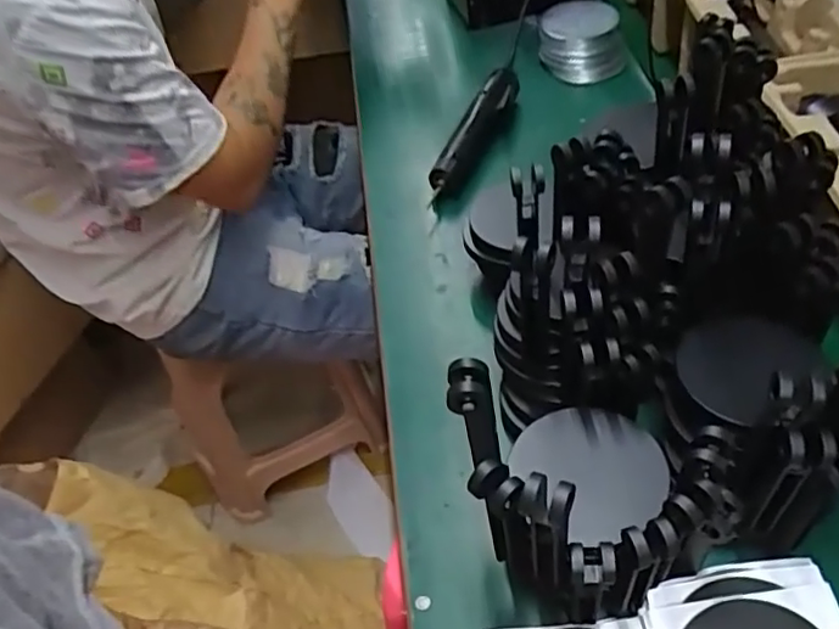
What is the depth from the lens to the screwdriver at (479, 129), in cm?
76.1
